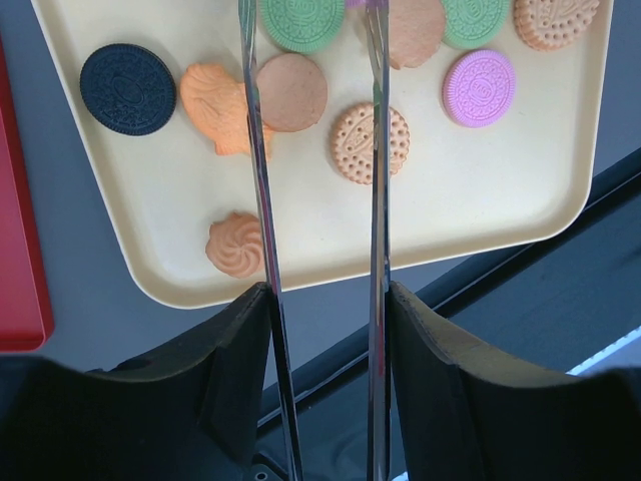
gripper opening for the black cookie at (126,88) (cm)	4.7
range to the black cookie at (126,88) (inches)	7.9
